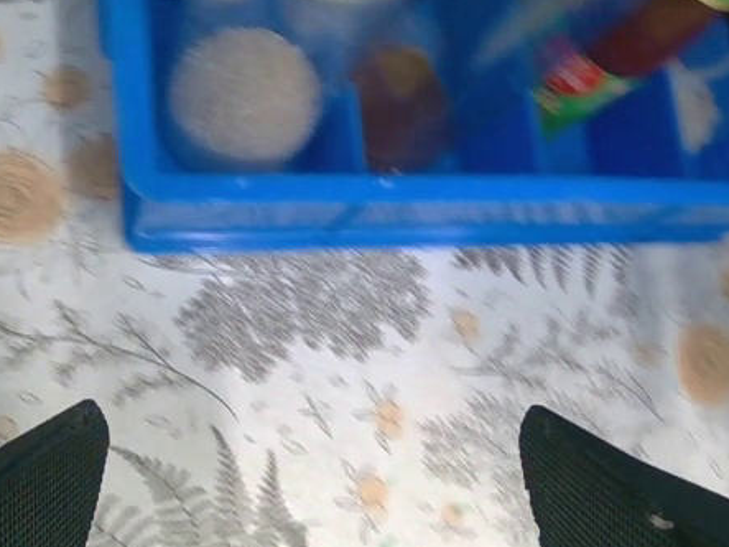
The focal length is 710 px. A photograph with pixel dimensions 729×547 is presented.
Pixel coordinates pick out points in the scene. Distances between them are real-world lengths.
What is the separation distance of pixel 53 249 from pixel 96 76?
8.0 cm

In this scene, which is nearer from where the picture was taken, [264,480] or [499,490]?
[264,480]

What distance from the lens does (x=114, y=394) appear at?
0.283 metres

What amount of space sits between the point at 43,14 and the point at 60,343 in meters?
0.145

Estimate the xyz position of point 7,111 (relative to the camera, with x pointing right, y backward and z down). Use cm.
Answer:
(-15.0, -29.3, -6.8)

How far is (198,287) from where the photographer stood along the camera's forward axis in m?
0.306

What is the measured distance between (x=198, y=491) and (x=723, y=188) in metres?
0.258

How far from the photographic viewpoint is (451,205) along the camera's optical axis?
26.7cm

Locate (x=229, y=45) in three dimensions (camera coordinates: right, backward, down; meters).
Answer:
(-0.044, -0.233, -0.073)

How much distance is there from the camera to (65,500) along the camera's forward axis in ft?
0.389

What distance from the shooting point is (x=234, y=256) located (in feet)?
1.033

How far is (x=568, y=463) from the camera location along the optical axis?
12.2cm

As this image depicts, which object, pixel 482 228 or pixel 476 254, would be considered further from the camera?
pixel 476 254

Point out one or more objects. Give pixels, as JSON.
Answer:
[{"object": "tray", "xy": [481, 216]}]

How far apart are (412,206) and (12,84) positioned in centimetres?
17.7

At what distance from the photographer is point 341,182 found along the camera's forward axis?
0.248m

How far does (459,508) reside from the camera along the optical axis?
0.329 metres

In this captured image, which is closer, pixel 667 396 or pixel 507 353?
pixel 507 353
